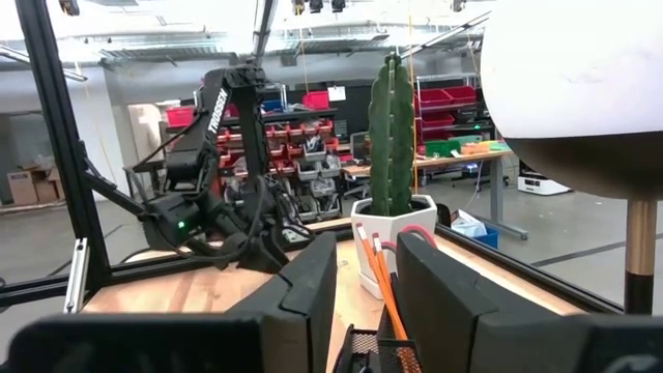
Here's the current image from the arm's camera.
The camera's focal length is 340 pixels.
For this image, determine the depth of the point at <177, 40>.
5.02 m
The point at <560, 49> and the point at <638, 282>: which of them is farther from the lens?
the point at <638, 282>
In terms of depth, which comes first from the camera: the point at <24, 145> or the point at <534, 46>?
the point at <534, 46>
Tell me the distance between the point at <638, 282> and the point at <24, 145>.
7.05 m
How far off is the point at <569, 207> from whoever took this picture?
3.50 m
